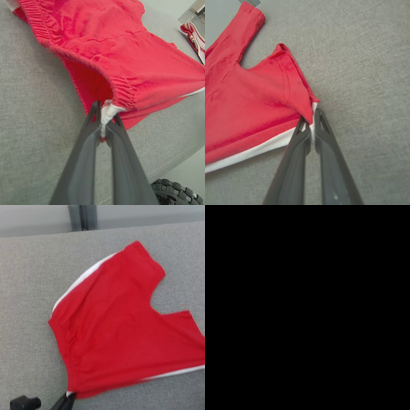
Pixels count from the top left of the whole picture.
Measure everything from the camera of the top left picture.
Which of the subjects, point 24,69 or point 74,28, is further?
point 74,28

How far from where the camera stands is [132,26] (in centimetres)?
27.8

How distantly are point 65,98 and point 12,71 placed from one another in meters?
0.06

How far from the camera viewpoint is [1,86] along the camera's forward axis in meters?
0.12

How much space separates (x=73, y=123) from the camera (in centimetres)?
14.3

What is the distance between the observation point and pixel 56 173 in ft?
0.40

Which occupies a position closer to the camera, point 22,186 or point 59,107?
point 22,186

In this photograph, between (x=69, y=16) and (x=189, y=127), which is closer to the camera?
(x=69, y=16)

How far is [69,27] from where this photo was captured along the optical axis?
0.18 metres

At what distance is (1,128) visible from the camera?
0.11m

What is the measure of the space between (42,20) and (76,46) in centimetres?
4.9

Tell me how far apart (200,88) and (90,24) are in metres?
0.24

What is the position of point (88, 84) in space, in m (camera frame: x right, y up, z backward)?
(-0.016, 0.020, -0.154)

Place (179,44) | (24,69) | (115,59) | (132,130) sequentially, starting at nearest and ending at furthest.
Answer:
(24,69)
(132,130)
(115,59)
(179,44)

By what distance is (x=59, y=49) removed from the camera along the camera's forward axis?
5.37 inches

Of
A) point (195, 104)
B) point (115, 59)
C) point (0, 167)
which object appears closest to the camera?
point (0, 167)

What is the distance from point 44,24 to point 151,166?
0.22 meters

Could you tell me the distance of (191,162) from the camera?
743 mm

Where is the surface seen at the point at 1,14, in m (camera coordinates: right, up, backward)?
(-0.114, 0.099, -0.145)

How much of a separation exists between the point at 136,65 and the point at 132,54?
0.03 metres

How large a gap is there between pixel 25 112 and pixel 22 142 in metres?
0.03

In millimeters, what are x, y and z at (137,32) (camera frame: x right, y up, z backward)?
(71, 141, -274)

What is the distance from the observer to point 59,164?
12.5 cm
